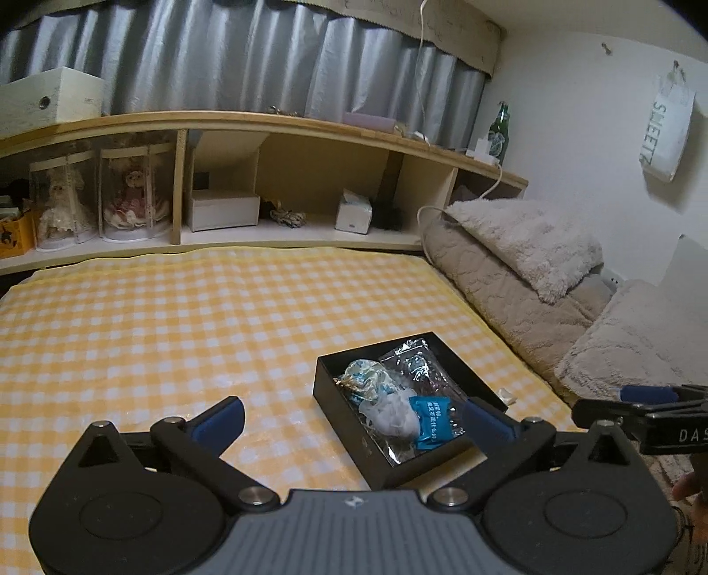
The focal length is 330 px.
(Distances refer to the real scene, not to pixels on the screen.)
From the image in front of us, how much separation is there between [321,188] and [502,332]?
0.660 metres

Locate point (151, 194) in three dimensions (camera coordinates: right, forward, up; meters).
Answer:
(-0.435, 0.573, 0.275)

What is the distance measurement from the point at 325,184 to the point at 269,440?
799mm

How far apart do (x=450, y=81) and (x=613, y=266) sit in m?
0.839

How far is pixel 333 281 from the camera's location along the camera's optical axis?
2.222 ft

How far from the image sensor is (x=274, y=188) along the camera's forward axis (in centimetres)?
86.9

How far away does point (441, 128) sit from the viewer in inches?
41.00

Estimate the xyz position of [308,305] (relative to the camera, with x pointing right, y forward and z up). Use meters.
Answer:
(-0.081, 0.594, 0.031)

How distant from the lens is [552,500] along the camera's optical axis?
5.2 centimetres

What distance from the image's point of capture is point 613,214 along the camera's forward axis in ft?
2.317

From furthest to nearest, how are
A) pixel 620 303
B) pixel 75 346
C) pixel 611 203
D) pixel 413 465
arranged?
1. pixel 611 203
2. pixel 620 303
3. pixel 75 346
4. pixel 413 465

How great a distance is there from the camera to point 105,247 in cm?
55.6

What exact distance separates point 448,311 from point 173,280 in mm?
567

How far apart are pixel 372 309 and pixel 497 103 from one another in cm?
102.9

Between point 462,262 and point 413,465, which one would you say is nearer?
point 413,465

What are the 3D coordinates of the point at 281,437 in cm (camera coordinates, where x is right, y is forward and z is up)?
(-8.7, 37.4, -13.8)

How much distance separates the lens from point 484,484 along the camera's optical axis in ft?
0.208

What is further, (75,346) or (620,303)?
(620,303)

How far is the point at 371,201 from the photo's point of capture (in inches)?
38.24

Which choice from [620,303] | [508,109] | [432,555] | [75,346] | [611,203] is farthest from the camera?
[508,109]

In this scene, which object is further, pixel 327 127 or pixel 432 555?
pixel 327 127

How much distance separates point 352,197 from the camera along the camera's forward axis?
2.764 ft

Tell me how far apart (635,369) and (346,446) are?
526 mm
